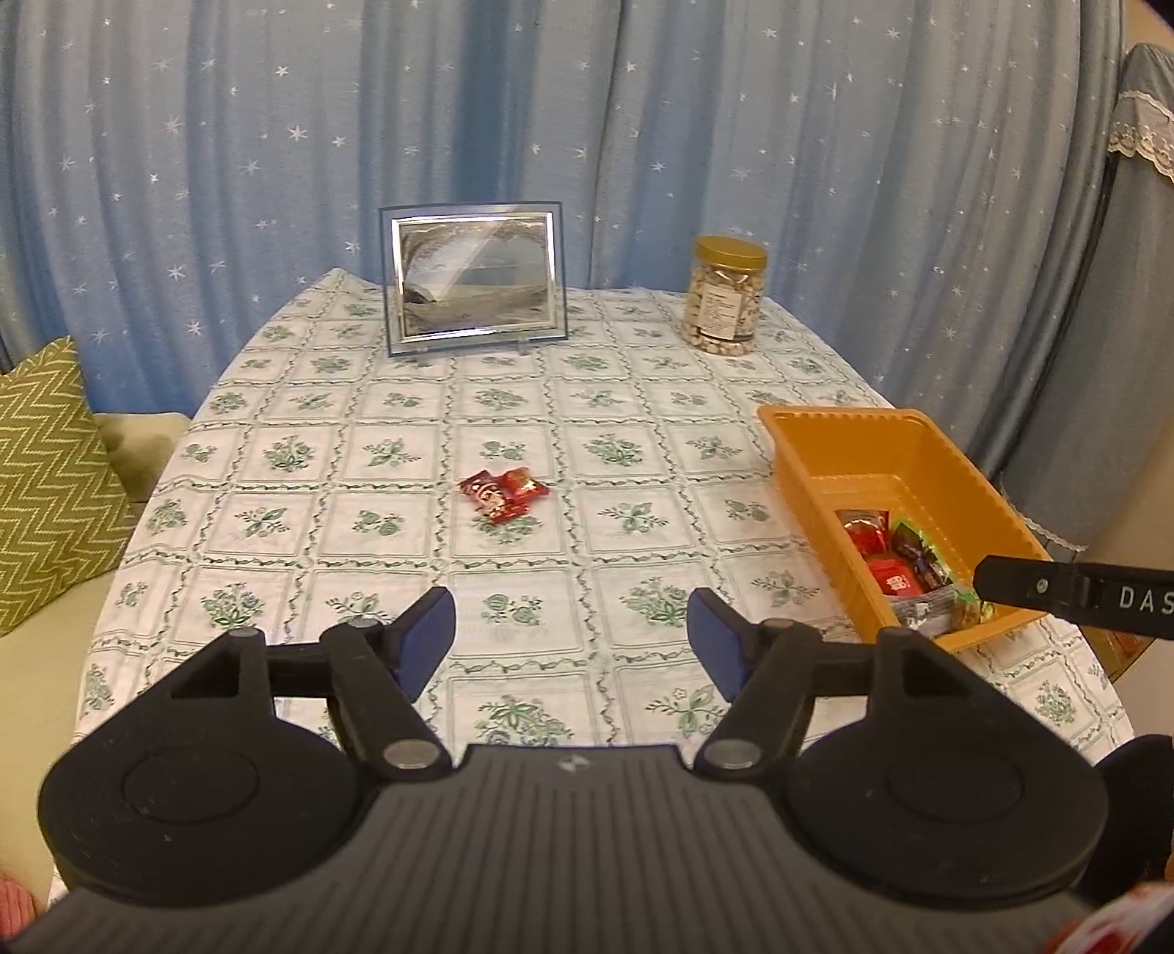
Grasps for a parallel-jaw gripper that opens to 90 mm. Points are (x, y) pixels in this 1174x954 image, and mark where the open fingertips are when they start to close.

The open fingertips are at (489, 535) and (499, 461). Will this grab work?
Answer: No

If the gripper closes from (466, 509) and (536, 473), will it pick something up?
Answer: Yes

